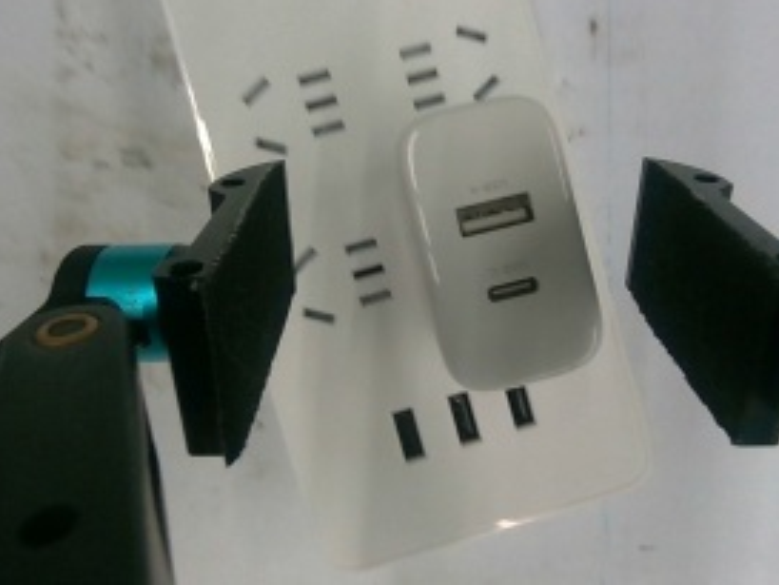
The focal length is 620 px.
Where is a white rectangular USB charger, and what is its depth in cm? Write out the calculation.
Location: (500, 241)
Edges: (470, 103), (531, 379)
Apparent span = sqrt((531 - 470)**2 + (379 - 103)**2) = 283 px
Physical span ~ 6.7 cm
Distance from the camera = focal length * physical span / apparent span = 620 * 6.7 / 283 = 14.7 cm
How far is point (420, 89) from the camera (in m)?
0.150
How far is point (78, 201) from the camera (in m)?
0.175
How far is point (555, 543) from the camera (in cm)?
18.1
